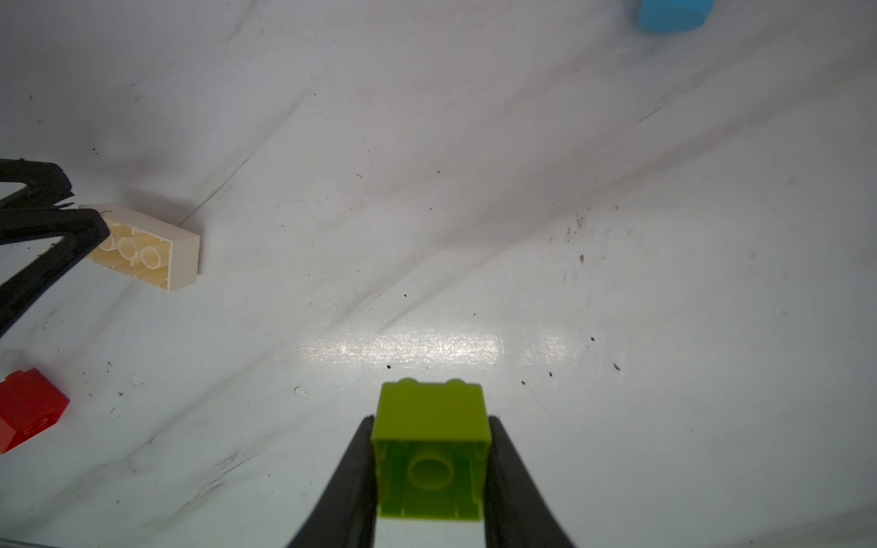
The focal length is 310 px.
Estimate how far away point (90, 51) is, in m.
0.18
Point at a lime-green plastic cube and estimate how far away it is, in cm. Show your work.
Pixel: (430, 432)
Edge pixels: (374, 447), (488, 450)
Span in the image = sqrt((488 - 374)**2 + (450 - 447)**2) = 114 px
Actual span ~ 3.0 cm
Depth = focal length * actual span / span in the image = 310 * 3.0 / 114 = 8.2 cm
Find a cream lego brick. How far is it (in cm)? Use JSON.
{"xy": [147, 250], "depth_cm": 18.1}
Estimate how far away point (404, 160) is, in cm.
16.9
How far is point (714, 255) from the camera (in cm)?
15.7
